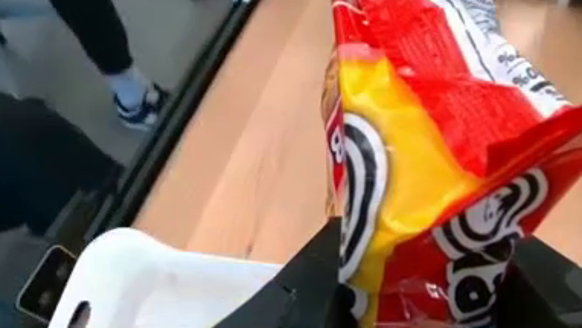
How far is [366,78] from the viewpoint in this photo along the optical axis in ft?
0.244

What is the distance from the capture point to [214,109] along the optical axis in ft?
1.458

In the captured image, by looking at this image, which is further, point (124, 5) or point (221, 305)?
point (124, 5)

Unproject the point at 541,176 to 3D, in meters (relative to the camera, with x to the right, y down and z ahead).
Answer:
(0.032, 0.002, 0.061)

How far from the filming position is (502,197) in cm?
6.2

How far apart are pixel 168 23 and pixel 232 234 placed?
1.423 m

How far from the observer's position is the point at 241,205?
390mm

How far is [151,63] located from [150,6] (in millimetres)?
272

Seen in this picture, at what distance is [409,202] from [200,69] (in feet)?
1.395

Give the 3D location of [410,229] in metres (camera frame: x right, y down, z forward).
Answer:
(0.016, 0.009, 0.064)

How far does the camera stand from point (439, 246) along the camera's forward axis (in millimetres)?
66

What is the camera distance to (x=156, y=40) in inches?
63.65

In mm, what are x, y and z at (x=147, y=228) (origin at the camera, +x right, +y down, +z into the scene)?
(-107, 48, 388)

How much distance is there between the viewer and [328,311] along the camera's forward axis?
0.216 feet

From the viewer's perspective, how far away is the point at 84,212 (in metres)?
0.361

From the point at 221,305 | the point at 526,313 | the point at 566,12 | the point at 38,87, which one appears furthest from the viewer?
the point at 38,87

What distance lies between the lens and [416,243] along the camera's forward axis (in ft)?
0.214

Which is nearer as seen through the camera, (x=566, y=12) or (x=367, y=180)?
(x=367, y=180)

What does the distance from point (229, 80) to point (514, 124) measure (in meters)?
0.416

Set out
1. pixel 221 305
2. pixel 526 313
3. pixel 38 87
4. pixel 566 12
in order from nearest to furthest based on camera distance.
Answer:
pixel 526 313, pixel 221 305, pixel 566 12, pixel 38 87

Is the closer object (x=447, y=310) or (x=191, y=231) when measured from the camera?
(x=447, y=310)

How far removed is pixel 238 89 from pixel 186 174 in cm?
9.5

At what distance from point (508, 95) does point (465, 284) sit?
0.029m
